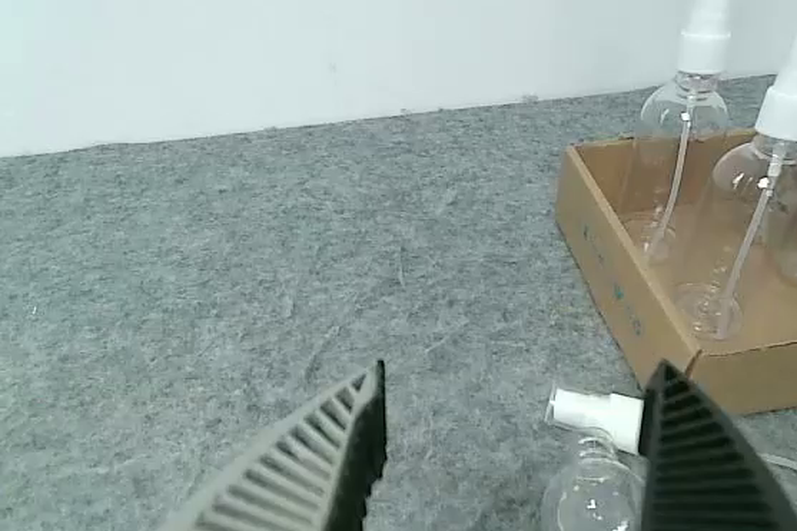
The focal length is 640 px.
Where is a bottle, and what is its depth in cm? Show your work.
Location: (684, 112)
Edges: (647, 101), (723, 137)
Size in the image = √((723 - 647)² + (137 - 101)²) = 84 px
Physical size ≈ 3.8 cm
Depth = focal length × physical size / size in the image = 640 × 3.8 / 84 = 29.0 cm
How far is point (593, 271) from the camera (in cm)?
30.1
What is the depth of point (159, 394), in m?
0.27
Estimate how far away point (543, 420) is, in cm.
26.0
